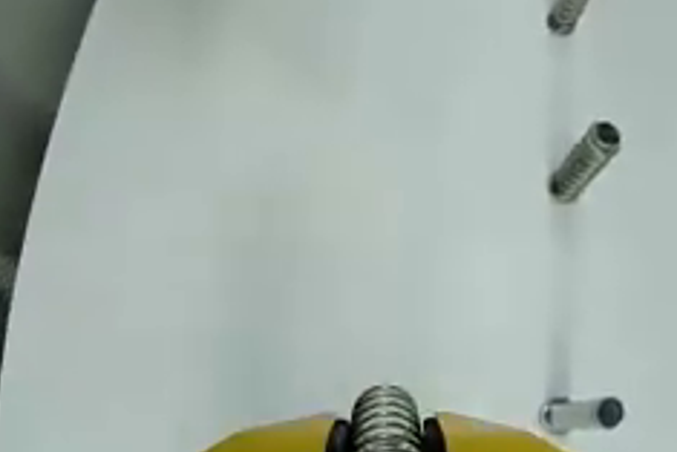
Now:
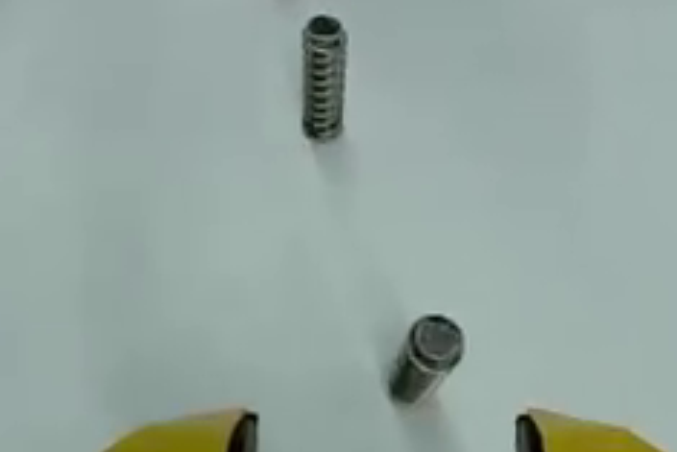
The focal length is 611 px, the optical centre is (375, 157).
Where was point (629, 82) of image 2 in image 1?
out of view
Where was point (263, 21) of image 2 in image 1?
[538, 72]
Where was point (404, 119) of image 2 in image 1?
[629, 205]
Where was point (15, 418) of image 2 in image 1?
[244, 357]
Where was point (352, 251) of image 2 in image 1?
[557, 306]
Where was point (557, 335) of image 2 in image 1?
[676, 421]
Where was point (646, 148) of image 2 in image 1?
out of view
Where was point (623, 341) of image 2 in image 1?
out of view
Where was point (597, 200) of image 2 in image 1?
out of view
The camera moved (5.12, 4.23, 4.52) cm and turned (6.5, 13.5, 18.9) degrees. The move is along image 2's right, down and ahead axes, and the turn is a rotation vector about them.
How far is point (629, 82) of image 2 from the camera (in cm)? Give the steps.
In image 1: out of view, so can't triangulate
Depth by eye ≈ 28.3 cm
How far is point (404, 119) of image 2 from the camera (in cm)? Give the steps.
In image 1: (629, 205)
Lens distortion: too large to triangulate
Depth by eye ≈ 25.7 cm
